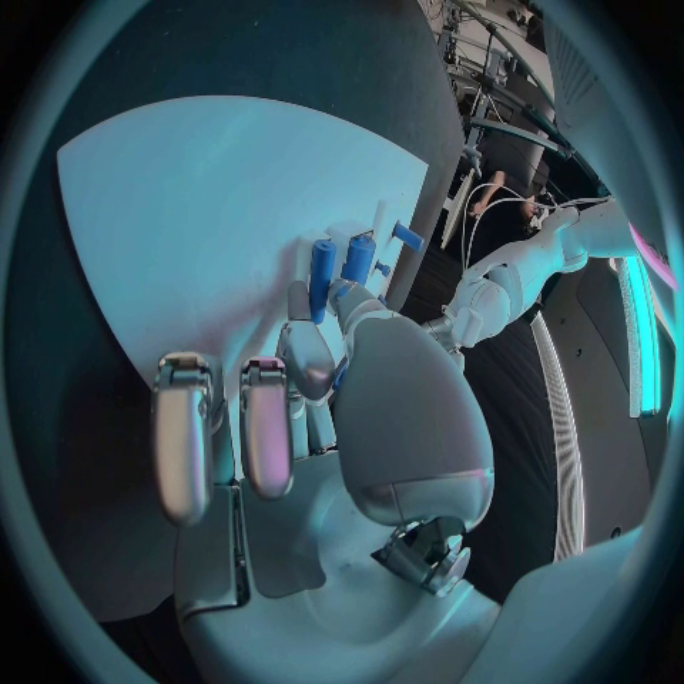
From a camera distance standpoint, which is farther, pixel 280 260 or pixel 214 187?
pixel 280 260

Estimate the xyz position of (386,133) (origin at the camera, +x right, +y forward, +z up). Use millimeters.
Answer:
(46, 131, 152)

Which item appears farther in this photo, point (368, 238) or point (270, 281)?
point (368, 238)

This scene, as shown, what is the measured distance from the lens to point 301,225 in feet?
0.373

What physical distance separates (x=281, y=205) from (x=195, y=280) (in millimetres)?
55

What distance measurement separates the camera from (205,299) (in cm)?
8.3

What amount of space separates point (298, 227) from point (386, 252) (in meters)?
0.177

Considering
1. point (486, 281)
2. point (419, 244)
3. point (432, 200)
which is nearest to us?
point (419, 244)

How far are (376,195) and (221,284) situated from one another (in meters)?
0.159

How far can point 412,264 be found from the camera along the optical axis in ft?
1.780

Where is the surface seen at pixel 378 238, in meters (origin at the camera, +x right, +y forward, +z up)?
(0.048, 0.208, 0.096)

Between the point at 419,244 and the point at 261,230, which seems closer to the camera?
the point at 261,230

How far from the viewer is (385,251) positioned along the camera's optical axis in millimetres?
247

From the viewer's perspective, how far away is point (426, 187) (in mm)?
302

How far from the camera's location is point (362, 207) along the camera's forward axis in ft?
0.521

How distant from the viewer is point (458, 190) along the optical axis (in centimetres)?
120.2

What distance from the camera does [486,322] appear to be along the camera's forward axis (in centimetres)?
27.4

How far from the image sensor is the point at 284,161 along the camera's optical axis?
0.081 m

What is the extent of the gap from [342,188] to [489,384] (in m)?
1.591

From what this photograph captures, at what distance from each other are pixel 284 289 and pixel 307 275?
0.018m

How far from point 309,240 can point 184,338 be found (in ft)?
0.291

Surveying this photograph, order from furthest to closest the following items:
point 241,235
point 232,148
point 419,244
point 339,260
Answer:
point 419,244
point 339,260
point 241,235
point 232,148

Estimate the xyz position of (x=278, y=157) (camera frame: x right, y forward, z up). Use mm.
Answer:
(-29, 77, 75)
